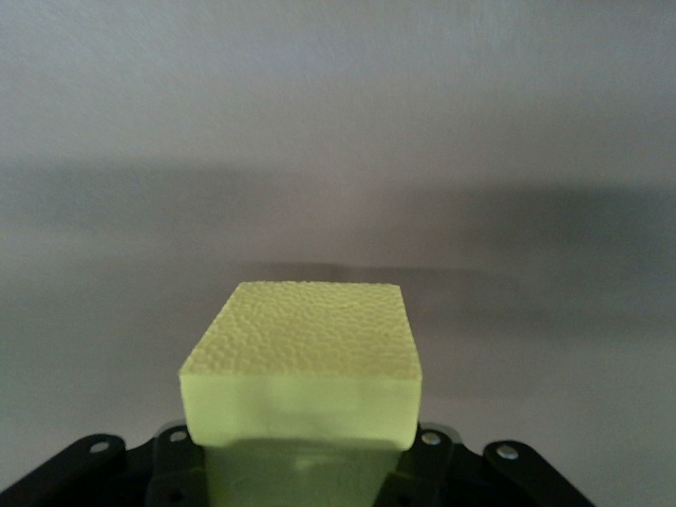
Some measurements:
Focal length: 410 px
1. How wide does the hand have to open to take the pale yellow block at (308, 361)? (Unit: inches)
2.3 inches.
